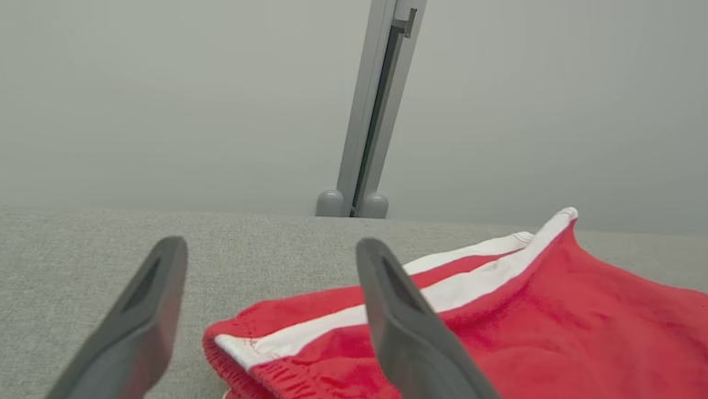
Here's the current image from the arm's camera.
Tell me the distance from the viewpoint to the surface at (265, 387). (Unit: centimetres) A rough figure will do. 17 centimetres
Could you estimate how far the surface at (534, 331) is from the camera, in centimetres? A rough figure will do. 26 centimetres
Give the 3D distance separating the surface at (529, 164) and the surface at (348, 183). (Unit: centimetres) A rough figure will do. 27 centimetres
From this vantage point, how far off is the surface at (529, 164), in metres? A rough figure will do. 0.71 metres
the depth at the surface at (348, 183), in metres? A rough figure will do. 0.68 metres
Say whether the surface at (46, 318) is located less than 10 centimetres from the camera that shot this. No
